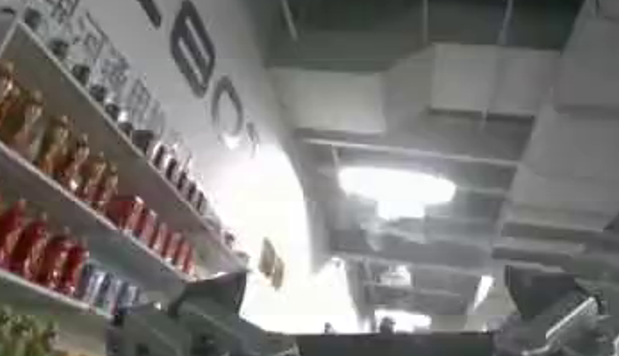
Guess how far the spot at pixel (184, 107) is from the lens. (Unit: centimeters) 374.9 centimeters
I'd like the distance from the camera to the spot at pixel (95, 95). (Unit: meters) 2.168 meters
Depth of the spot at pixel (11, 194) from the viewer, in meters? 2.070 meters
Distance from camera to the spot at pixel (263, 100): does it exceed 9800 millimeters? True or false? false
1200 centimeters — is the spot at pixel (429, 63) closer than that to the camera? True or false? true
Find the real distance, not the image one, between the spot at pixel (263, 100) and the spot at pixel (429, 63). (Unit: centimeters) 154.0 centimeters
